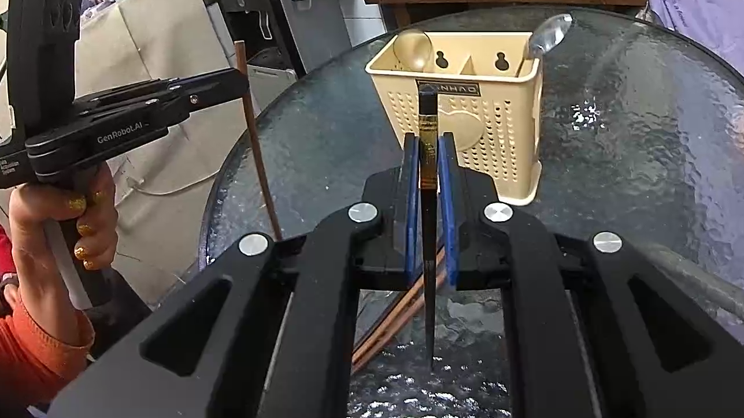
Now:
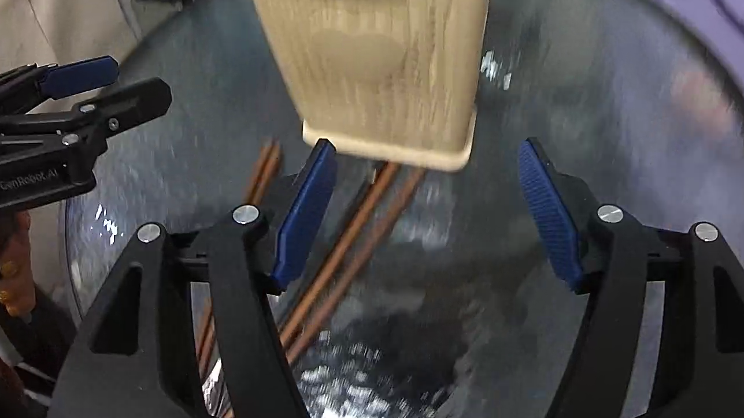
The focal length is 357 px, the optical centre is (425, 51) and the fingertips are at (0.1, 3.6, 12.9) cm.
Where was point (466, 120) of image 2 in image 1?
[528, 175]
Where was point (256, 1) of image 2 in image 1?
[379, 93]
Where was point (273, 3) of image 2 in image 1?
[390, 95]
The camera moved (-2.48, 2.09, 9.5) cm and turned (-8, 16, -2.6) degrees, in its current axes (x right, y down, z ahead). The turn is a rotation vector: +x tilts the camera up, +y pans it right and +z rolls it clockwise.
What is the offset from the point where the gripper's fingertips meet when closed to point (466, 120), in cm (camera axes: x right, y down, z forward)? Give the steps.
Match in image 1: (528, 175)
Lens distortion: too large to triangulate
Estimated depth ≈ 22.6 cm
Right of the camera = (x - centre x) × depth / focal length = (466 - 425) × 22.6 / 357 = 2.6 cm
Down from the camera = (y - centre y) × depth / focal length = (120 - 51) × 22.6 / 357 = 4.4 cm
Offset = (right, down, depth) - fingertips = (2.6, 4.4, 22.6) - (0.1, 3.6, 12.9) = (2.5, 0.8, 9.7) cm
Between the fingers? no
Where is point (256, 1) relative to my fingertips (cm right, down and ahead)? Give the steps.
Match in image 1: (379, 93)
Lens distortion: too large to triangulate
Estimated depth ≈ 19.3 cm
Right of the camera ≈ -10.0 cm
Down from the camera ≈ -3.0 cm
Offset = (right, down, depth) - fingertips = (-10.0, -3.0, 19.3) - (0.1, 3.6, 12.9) = (-10.1, -6.6, 6.4) cm
Between the fingers? no
